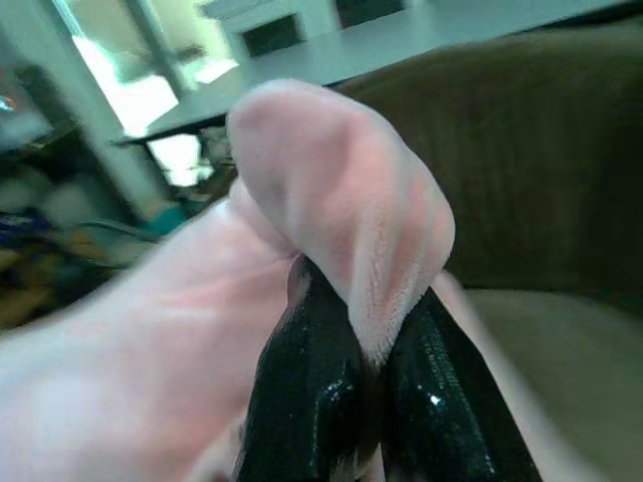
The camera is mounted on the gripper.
The point at (x=450, y=231) lies at roughly 7.5 centimeters from the camera.
Between the point at (x=193, y=281) and the point at (x=307, y=224), the one closer to the camera is the point at (x=307, y=224).
The point at (x=161, y=349) has a depth from the camera of 12.3 centimeters.
The segment joining the point at (x=193, y=281) and the point at (x=450, y=231) has a length of 8.5 centimeters.
In camera coordinates, the point at (x=291, y=108) has a depth of 7.3 centimeters.
The distance from the camera to the point at (x=150, y=366) is 12.1 centimeters.
The depth at the point at (x=439, y=354) is 6.0 centimeters.
Measured point to point, the point at (x=307, y=224) and the point at (x=439, y=354) are 3.0 centimeters apart.
